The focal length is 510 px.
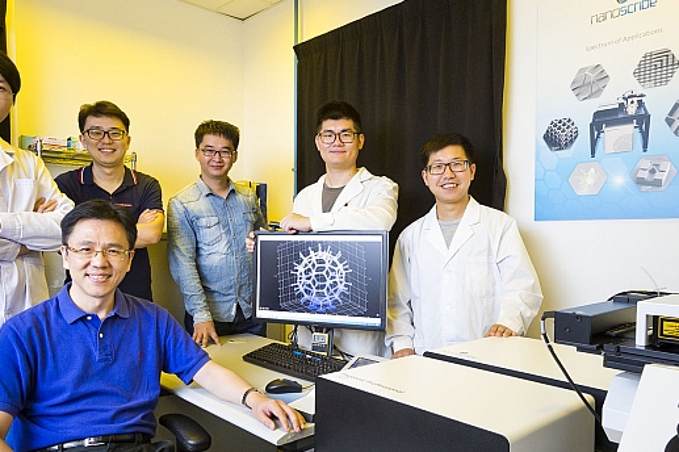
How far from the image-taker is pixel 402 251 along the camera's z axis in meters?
2.31

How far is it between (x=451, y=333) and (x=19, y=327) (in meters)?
1.48

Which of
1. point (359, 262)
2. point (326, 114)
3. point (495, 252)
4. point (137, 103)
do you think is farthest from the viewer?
point (137, 103)

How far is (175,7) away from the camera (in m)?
3.66

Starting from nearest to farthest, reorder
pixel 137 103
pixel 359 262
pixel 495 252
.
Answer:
1. pixel 359 262
2. pixel 495 252
3. pixel 137 103

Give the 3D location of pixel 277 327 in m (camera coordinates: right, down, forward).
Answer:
(-0.40, 0.66, 3.29)

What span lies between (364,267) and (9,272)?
4.02 feet

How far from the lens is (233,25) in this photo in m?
3.96

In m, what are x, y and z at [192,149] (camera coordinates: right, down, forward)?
(-1.05, -0.54, 3.74)

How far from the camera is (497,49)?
93.4 inches

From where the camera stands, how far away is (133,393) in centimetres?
150

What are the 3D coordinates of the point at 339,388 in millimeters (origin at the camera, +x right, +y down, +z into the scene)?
(0, 278, 866)

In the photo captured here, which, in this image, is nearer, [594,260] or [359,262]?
[359,262]

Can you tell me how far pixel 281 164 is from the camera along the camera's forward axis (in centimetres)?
372

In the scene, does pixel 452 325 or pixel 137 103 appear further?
pixel 137 103

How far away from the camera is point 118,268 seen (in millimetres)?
1520

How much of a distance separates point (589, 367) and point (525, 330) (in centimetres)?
114

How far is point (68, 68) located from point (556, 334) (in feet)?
10.8

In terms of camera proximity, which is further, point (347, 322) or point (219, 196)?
point (219, 196)

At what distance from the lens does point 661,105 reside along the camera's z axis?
76.1 inches

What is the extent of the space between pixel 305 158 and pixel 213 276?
1186 mm

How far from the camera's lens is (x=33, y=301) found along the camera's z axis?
6.16 feet

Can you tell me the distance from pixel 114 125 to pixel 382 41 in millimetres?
1472
